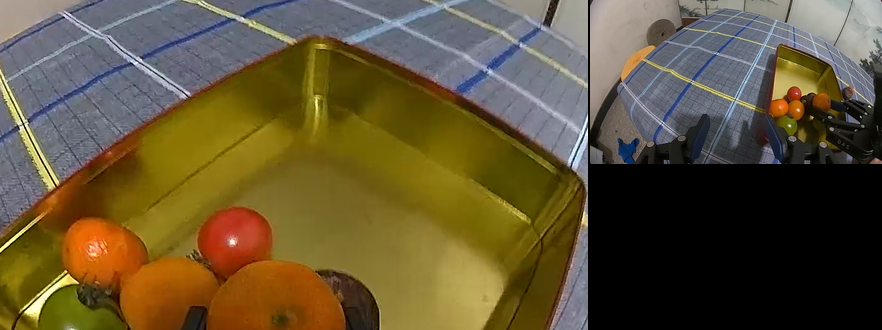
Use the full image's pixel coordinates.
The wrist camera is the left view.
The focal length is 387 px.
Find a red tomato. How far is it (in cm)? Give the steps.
Position in the image: (234, 240)
Endpoints: (200, 256), (268, 222)
Span in pixels = √((268 − 200)² + (256 − 222)²) = 76 px
Physical span ≈ 3.1 cm
Depth = focal length × physical span ÷ span in pixels = 387 × 3.1 ÷ 76 = 15.8 cm
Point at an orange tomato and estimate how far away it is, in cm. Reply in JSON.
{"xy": [165, 306], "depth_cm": 13.4}
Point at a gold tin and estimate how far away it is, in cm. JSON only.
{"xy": [398, 74], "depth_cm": 19.3}
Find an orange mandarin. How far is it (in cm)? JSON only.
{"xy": [275, 326], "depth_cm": 9.6}
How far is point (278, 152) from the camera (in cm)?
21.7
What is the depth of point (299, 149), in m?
0.22
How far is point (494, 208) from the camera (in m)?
0.19
